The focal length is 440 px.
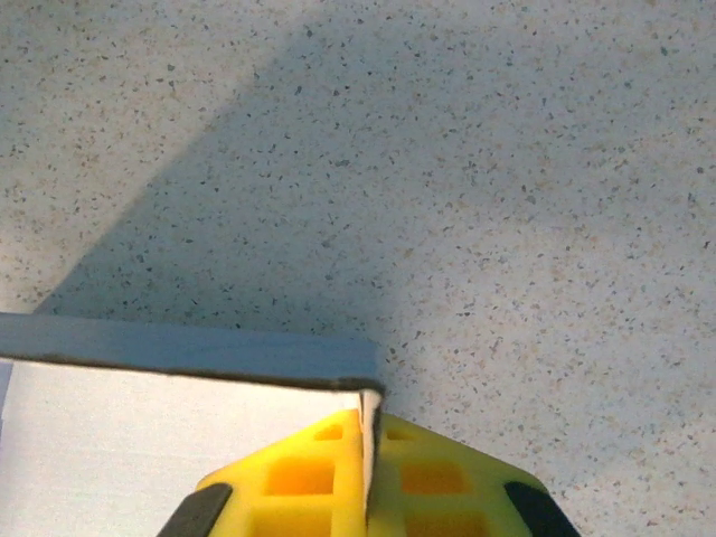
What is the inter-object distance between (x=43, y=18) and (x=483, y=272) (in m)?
0.280

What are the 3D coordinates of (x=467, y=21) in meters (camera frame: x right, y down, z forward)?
(0.058, -0.136, 0.235)

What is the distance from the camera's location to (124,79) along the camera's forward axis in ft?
0.784

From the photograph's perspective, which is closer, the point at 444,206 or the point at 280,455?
the point at 280,455

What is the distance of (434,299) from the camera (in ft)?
0.756

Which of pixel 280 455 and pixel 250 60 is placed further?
pixel 250 60

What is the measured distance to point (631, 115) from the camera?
23.1 centimetres

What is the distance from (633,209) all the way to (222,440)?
24.9 cm

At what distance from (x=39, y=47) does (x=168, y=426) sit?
221 millimetres

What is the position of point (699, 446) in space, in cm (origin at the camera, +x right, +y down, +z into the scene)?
(17.6, 9.0, 22.5)

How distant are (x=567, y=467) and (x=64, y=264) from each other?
289mm

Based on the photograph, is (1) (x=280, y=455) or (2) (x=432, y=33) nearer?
(1) (x=280, y=455)

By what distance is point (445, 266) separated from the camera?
9.09 inches

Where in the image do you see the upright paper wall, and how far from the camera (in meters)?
(147,425), 0.231 meters

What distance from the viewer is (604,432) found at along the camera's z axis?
0.741ft

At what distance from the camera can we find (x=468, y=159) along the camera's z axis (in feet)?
0.763

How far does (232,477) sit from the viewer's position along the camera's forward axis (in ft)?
0.217

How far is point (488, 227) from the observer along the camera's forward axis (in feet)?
0.758
